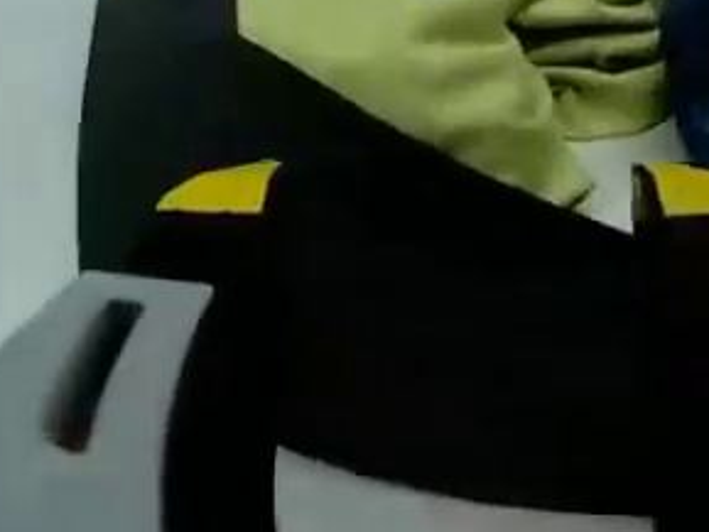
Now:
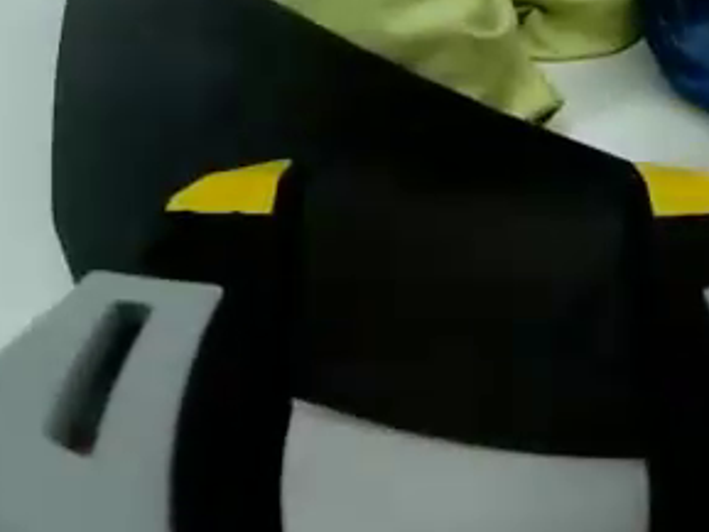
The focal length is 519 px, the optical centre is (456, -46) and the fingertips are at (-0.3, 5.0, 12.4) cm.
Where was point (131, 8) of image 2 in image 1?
[158, 60]
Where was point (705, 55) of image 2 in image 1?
out of view
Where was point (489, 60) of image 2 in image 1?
[527, 146]
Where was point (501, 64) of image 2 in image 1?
[538, 150]
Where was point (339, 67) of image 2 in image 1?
[378, 149]
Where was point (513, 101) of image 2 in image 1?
[549, 186]
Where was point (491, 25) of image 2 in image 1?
[530, 113]
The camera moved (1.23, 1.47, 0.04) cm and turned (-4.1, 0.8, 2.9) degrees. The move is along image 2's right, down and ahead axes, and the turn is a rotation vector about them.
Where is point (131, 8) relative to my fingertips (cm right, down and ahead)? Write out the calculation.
Match in image 1: (158, 60)
Lens distortion: too large to triangulate
Depth by eye: about 16.9 cm
Right of the camera: about -12.4 cm
Down from the camera: about 2.1 cm
Offset = (right, down, depth) - fingertips = (-12.4, 2.1, 16.9) - (-0.3, 5.0, 12.4) = (-12.1, -2.9, 4.5) cm
Would closing now pinch that exact spot? no
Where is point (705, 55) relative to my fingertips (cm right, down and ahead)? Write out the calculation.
Match in image 1: out of view, so can't triangulate
Depth by eye: about 18.1 cm
Right of the camera: about 9.6 cm
Down from the camera: about 3.9 cm
Offset = (right, down, depth) - fingertips = (9.6, 3.9, 18.1) - (-0.3, 5.0, 12.4) = (9.9, -1.1, 5.7) cm
Would closing now pinch that exact spot? no
